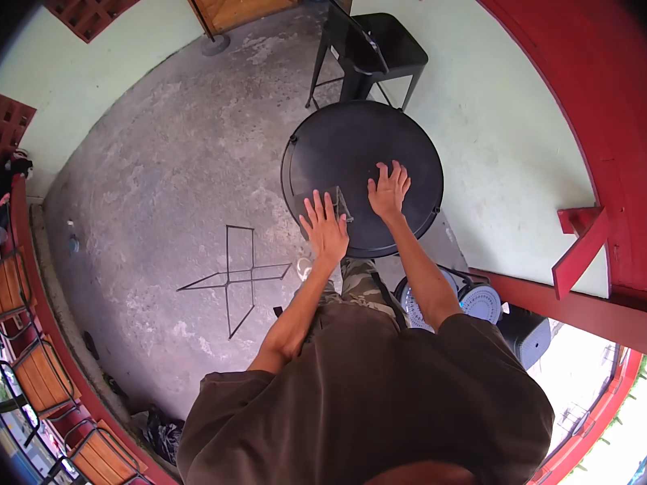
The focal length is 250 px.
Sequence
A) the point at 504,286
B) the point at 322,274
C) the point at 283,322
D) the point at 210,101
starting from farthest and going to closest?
the point at 210,101 → the point at 504,286 → the point at 322,274 → the point at 283,322

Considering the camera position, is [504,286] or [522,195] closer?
[522,195]

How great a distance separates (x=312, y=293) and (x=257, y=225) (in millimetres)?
987

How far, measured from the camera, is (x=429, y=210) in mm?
645

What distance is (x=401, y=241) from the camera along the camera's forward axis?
0.484 meters

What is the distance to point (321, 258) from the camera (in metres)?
0.540

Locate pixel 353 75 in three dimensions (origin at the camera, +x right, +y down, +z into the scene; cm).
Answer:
(9.2, -55.3, 68.3)

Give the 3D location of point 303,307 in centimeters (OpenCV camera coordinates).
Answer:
(-3.7, 11.9, 44.5)

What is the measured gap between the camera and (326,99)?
1.377 m

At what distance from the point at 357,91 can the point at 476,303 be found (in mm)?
1026

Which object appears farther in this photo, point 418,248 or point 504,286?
point 504,286

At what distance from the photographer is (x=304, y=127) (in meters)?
0.643

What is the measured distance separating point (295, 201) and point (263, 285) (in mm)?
848

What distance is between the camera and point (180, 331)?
138.0 cm

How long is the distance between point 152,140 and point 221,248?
930 mm

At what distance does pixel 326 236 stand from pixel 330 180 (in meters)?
0.158

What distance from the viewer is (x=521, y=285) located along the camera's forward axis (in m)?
0.997

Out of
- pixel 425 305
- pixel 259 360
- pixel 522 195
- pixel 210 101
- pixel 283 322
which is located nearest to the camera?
pixel 259 360

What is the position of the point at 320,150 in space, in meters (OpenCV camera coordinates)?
(-0.010, -0.241, 0.626)

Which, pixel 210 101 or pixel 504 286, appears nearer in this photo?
pixel 504 286

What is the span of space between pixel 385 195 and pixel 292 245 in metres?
0.908

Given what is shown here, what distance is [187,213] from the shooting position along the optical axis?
1.345 m

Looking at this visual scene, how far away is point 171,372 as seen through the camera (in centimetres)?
138.0
